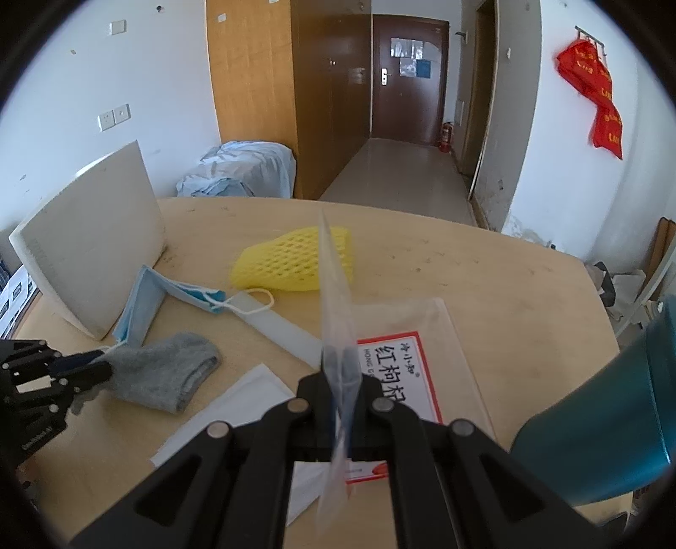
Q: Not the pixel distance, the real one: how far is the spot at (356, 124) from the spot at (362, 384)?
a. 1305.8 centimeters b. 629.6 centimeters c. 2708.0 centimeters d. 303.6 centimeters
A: d. 303.6 centimeters
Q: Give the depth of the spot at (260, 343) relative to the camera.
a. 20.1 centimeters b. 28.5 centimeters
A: a. 20.1 centimeters
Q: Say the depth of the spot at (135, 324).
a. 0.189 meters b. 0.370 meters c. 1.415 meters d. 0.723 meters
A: a. 0.189 meters
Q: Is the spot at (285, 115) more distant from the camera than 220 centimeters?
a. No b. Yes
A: a. No
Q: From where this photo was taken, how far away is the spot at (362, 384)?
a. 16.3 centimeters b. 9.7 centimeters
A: b. 9.7 centimeters
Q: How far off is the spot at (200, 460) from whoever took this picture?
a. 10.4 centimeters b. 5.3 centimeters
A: b. 5.3 centimeters
